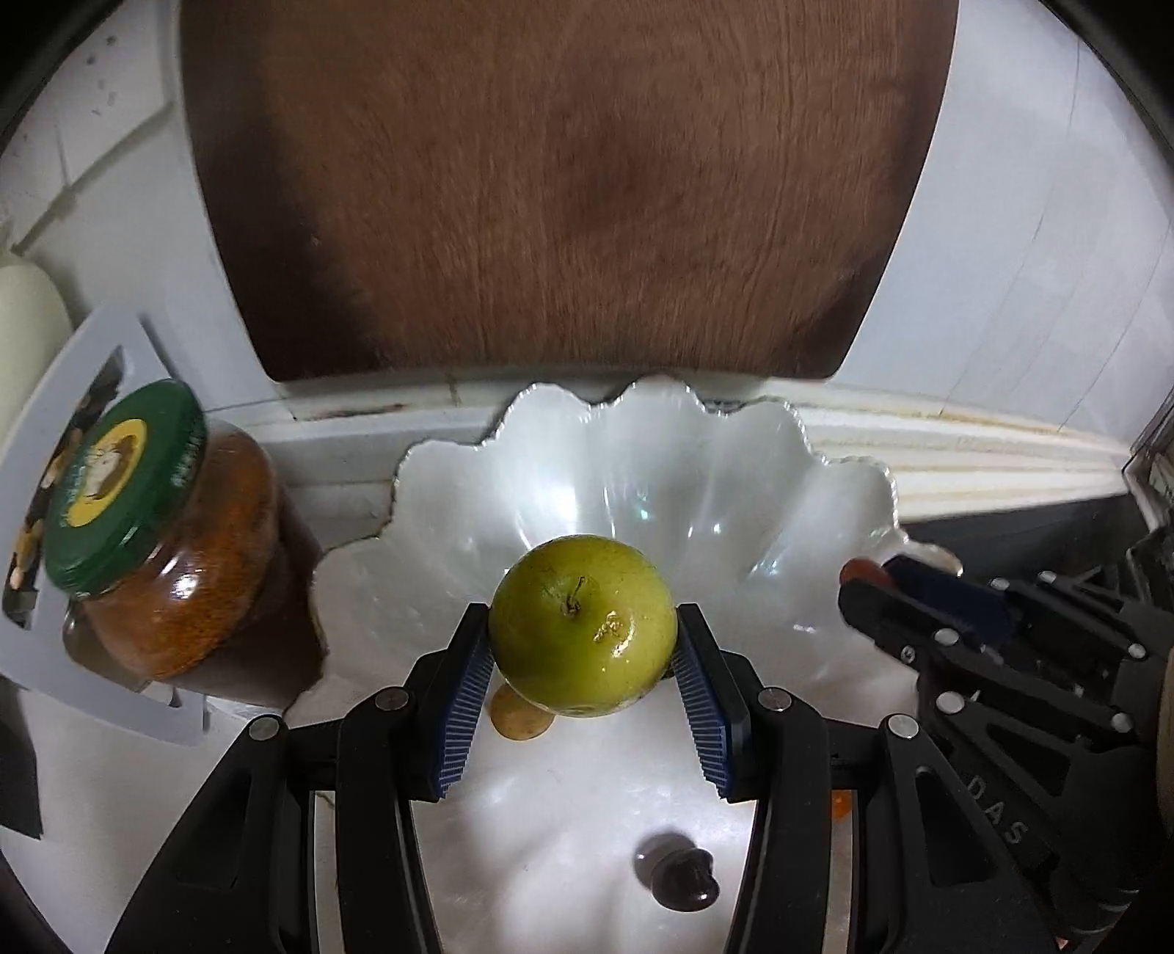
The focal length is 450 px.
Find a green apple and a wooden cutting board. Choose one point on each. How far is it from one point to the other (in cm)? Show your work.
Green apple: pixel (580, 617), depth ≈ 9.7 cm
Wooden cutting board: pixel (430, 183), depth ≈ 11.3 cm
Offset across the image ≈ 13.6 cm
Depth offset = 11.3 − 9.7 = 1.6 cm
Distance = √(offset across the image² + depth offset²) = √(13.6² + 1.6²) = 13.7 cm
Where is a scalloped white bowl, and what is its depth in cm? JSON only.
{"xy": [748, 525], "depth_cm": 23.1}
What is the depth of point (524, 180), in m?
0.117
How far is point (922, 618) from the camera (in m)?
0.100
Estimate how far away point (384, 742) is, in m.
0.062
